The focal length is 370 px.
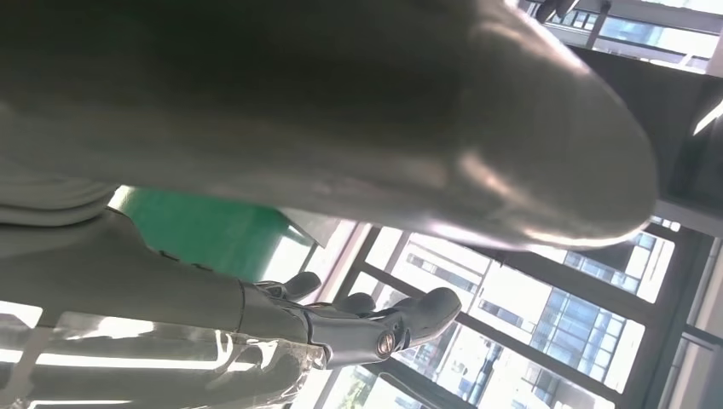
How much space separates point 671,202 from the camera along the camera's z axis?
31.6cm

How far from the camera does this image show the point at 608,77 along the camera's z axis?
1.159ft

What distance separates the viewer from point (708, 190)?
310mm

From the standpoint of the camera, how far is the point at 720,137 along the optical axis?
31.6cm

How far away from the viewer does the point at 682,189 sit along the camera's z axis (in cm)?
31.5

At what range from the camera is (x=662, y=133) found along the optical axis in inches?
12.96

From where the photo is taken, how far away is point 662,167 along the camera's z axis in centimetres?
32.3

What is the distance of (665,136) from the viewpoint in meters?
0.328

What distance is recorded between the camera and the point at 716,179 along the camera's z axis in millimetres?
310
